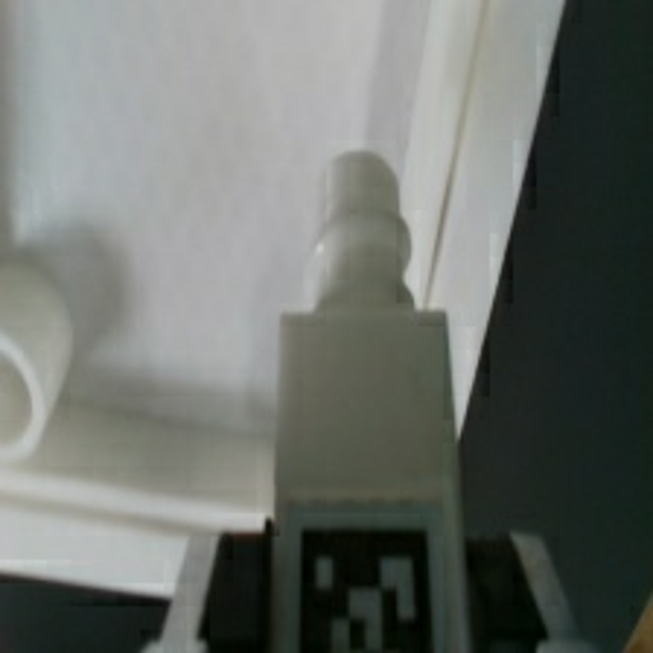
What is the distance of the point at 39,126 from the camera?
154mm

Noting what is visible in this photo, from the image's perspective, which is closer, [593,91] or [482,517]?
[593,91]

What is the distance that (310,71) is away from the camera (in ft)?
0.506

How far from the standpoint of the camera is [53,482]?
173mm

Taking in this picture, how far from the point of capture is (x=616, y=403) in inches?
8.18

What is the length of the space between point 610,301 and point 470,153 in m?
0.094

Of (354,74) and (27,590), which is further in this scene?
(27,590)

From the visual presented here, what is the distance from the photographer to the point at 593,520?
9.00 inches

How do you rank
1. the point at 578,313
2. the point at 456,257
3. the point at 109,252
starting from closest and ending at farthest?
the point at 456,257 < the point at 109,252 < the point at 578,313

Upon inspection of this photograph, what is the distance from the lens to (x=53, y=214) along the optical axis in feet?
0.537

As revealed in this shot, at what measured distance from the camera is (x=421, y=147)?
15.7cm

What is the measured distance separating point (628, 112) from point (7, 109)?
0.705ft

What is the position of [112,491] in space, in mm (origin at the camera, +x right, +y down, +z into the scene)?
(-82, 36, 173)

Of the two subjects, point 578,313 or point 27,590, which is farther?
point 27,590

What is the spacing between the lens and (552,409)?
0.678ft

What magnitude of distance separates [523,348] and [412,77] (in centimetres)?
8.5

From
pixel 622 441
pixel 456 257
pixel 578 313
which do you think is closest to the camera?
pixel 456 257

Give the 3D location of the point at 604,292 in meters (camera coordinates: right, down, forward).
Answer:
(0.112, -0.007, 0.190)

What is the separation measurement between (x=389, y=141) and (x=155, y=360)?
0.339 ft

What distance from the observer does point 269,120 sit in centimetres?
15.9

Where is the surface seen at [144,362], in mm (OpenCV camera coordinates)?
(-75, 9, 185)

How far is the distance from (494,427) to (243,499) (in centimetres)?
11.2

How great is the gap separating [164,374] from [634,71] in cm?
18.7
